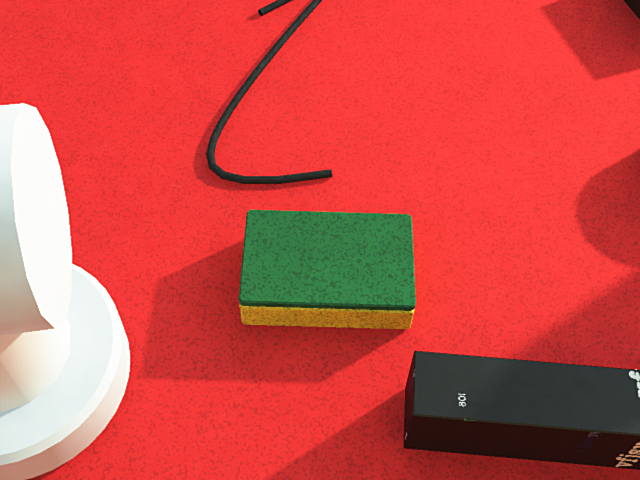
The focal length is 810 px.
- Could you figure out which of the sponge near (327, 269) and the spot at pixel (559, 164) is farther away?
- Looking at the sponge near (327, 269) and the spot at pixel (559, 164), the one further back is the spot at pixel (559, 164).
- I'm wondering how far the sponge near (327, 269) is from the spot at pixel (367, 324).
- As the crow flies, the spot at pixel (367, 324) to the sponge near (327, 269) is 43 mm.
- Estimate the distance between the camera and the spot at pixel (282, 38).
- The range from the camera to the spot at pixel (282, 38) is 648 mm.
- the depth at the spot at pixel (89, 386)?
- From the look of it, the spot at pixel (89, 386) is 447 mm from the camera.
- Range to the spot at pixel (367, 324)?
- The distance between the lens and the spot at pixel (367, 324) is 503 mm.
